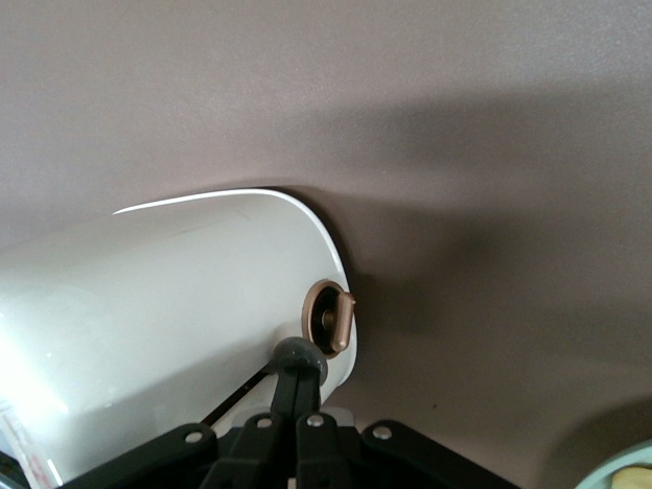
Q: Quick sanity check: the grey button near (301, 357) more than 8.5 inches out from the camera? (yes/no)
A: no
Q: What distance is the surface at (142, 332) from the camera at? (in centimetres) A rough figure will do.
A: That's 13 centimetres.
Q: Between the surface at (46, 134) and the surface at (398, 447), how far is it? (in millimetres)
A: Around 414 millimetres.
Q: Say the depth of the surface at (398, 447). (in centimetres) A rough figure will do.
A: Approximately 10 centimetres.
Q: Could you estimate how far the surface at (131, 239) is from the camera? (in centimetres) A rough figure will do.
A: Depth: 17 centimetres.
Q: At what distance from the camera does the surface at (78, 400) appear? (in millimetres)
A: It's roughly 119 millimetres from the lens.
